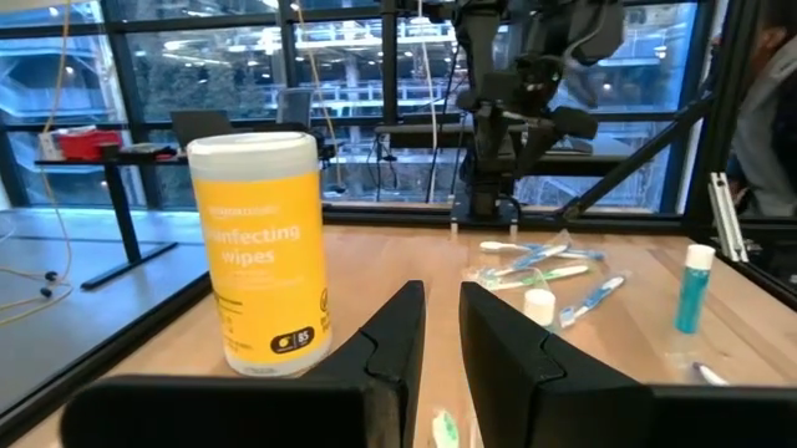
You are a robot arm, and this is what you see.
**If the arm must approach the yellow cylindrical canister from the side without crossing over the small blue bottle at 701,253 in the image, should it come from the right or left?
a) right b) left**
b

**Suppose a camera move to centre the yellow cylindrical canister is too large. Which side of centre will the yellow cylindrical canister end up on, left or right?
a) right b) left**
a

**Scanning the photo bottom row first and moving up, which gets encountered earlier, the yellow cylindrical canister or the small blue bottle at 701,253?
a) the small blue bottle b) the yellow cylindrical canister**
a

